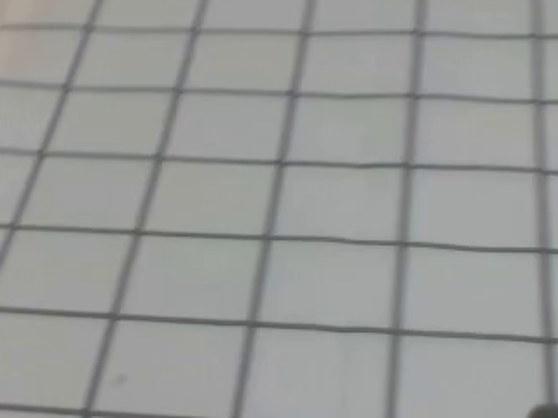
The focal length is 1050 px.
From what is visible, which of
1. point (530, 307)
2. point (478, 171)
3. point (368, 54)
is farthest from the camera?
point (368, 54)

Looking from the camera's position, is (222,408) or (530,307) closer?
(222,408)

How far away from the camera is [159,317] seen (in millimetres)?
354

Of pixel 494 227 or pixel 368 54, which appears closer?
pixel 494 227

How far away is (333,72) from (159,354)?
155 mm

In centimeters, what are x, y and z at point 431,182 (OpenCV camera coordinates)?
(5.6, -1.0, 39.5)

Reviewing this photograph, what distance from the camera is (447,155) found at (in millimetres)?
405

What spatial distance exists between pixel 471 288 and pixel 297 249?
61mm

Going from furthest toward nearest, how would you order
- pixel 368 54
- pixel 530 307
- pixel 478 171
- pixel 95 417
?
1. pixel 368 54
2. pixel 478 171
3. pixel 530 307
4. pixel 95 417

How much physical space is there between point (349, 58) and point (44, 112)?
128 mm

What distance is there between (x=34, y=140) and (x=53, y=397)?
12.6cm

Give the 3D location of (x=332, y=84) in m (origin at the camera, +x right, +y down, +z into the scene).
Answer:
(0.021, -0.050, 0.435)

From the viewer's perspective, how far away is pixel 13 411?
329 mm

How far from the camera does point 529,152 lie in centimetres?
40.4

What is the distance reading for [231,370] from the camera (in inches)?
13.34

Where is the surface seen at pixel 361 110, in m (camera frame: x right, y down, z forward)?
(0.032, -0.039, 0.423)

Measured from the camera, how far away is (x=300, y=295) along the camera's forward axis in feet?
1.180

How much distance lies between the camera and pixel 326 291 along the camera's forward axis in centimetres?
36.1

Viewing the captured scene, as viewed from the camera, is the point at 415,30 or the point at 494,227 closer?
the point at 494,227

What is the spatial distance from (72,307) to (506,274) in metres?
0.148

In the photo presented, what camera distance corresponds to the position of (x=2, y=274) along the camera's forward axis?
36.9 cm

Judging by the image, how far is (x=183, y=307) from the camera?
1.172 feet
